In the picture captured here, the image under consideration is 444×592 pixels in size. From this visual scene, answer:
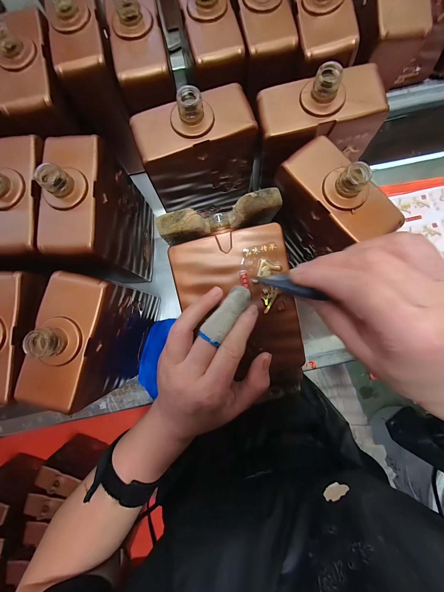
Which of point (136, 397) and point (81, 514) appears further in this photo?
point (136, 397)

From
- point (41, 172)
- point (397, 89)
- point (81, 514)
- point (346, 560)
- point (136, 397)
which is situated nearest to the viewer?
point (346, 560)

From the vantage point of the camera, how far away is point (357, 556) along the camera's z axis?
0.140 m

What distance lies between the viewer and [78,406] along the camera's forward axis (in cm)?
18.8

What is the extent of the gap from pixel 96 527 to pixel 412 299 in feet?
1.102

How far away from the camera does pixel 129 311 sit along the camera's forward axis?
0.771 feet

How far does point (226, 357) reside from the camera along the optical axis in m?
0.180

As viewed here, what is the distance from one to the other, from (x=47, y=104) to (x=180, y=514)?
412 millimetres

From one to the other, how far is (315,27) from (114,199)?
25.3 centimetres

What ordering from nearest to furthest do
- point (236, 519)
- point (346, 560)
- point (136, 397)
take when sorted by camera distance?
point (346, 560), point (236, 519), point (136, 397)

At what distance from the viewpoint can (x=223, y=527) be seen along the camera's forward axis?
7.56 inches

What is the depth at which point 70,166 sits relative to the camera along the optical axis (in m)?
0.197

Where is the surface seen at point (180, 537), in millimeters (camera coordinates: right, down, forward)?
(-36, 212, 197)

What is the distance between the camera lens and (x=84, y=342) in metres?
0.181

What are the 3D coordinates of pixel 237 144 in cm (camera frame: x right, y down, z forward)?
(1.5, -14.6, 21.6)

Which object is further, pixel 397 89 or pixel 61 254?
pixel 397 89

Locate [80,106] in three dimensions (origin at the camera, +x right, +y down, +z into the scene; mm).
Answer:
(-155, -207, 245)

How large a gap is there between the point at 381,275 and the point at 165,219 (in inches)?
6.59

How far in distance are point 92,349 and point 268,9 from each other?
0.358m

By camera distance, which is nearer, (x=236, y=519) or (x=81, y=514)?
(x=236, y=519)

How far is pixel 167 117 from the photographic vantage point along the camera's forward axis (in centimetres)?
20.1

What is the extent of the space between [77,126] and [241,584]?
1.461ft

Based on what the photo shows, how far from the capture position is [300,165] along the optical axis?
7.85 inches
